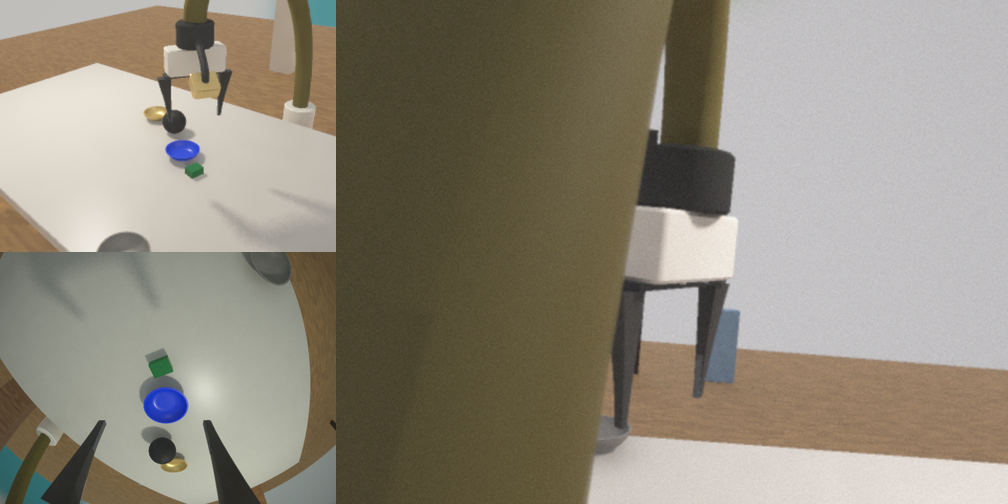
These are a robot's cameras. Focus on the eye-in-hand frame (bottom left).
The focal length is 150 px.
How far forward is the bowl located at (165, 405), measured from the fingertips along where the gripper points? Report lengths in mm. Format: JSON
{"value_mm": 134}
What forward advance puts the fingertips level with the block? Report lengths in mm. Format: JSON
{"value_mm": 122}
Is the block within 30mm of the gripper's line of approach? Format: JSON
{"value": true}
The ball: still ahead of the fingertips after they advance 170mm in the direction they face? Format: JSON
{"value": false}
